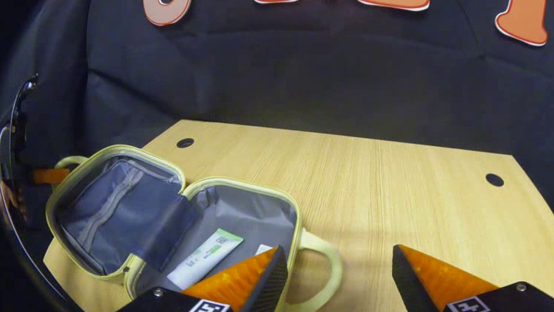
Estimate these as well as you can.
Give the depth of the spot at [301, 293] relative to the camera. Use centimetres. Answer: 27.3
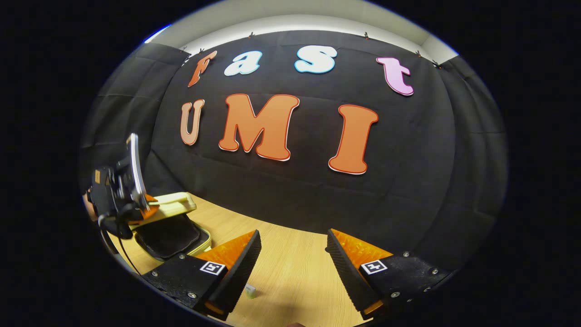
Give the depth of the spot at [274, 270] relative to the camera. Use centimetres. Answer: 39.3
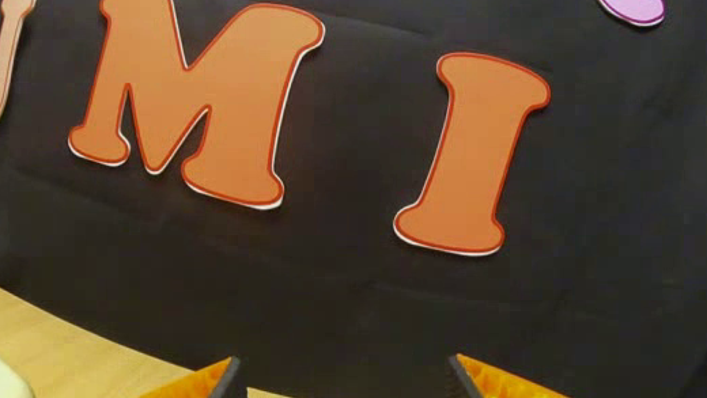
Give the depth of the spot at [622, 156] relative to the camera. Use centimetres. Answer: 51.8
